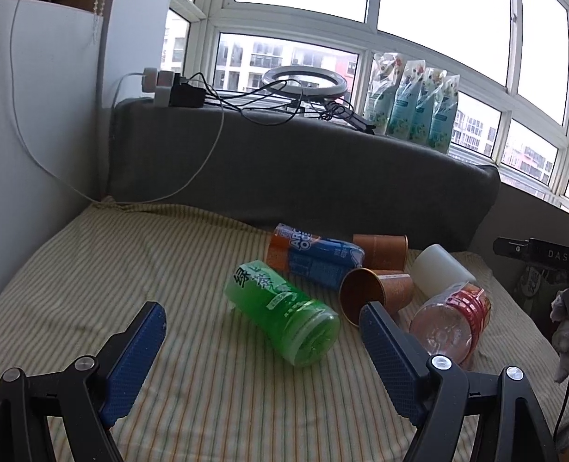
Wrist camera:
Operator: Which of the power strip at (171,89) or point (209,296) is the shorter distance from the camera?
Robot: point (209,296)
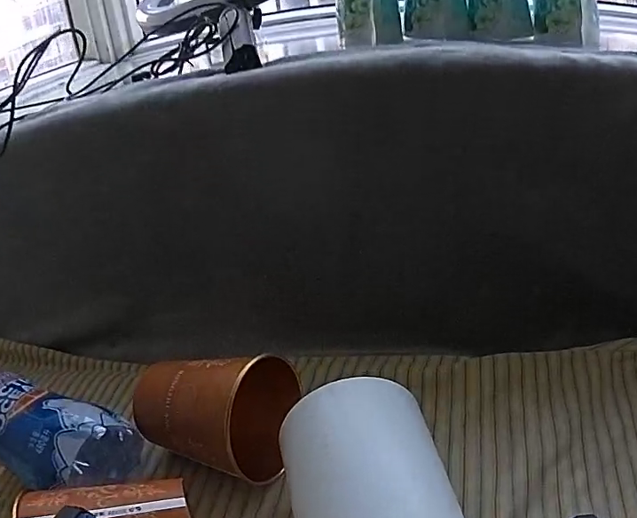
Operator: Which of the grey bolster at (321,200) or the striped cushion at (543,422) is the shorter distance from the camera?
Robot: the striped cushion
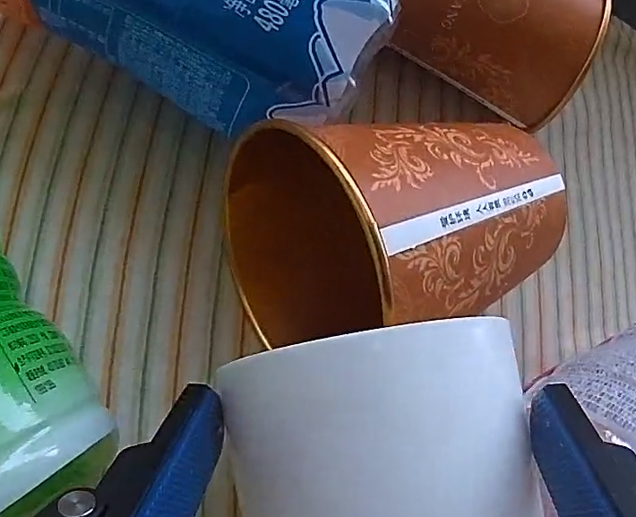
Operator: Which of the white cup at (389,514) or the striped cushion at (102,210) is the shorter distance from the camera?
Robot: the white cup
